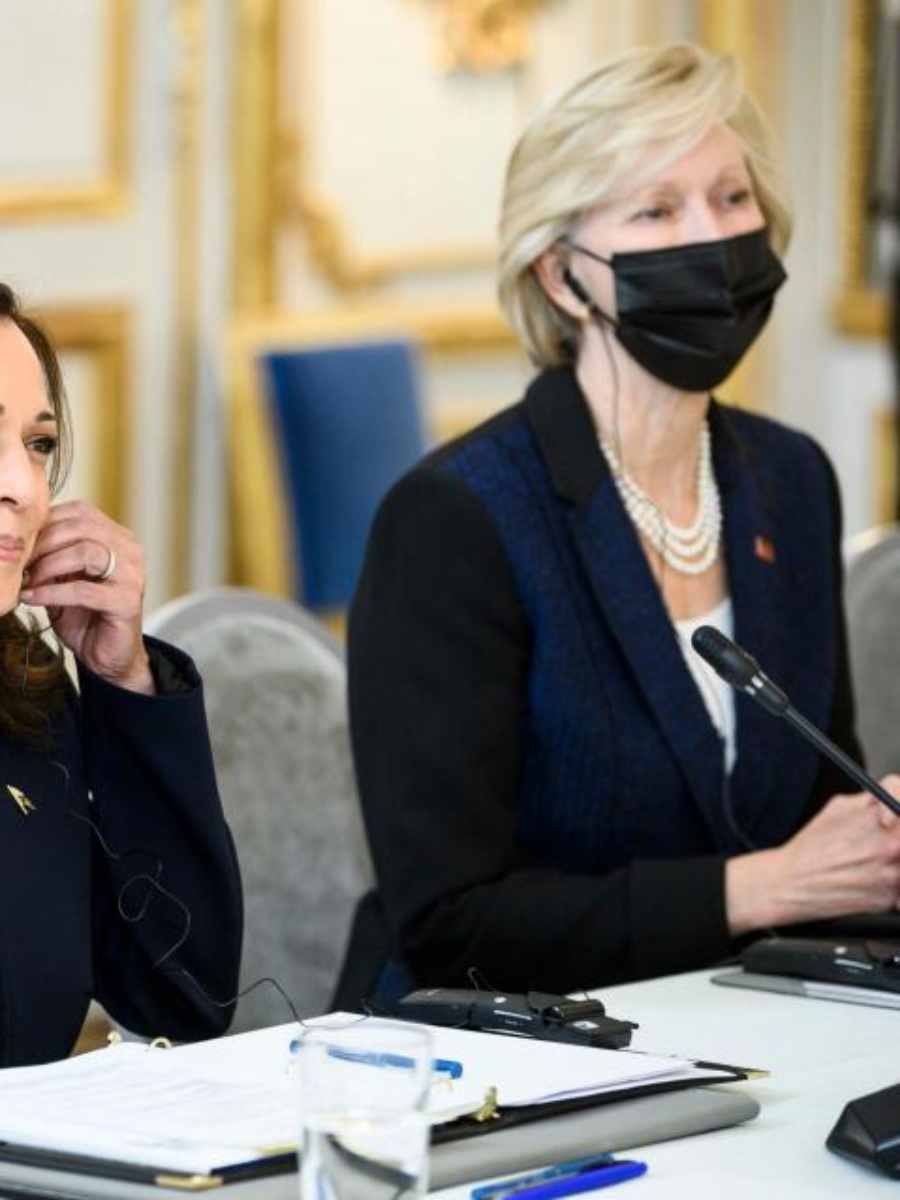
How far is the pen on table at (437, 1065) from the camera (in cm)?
436.8
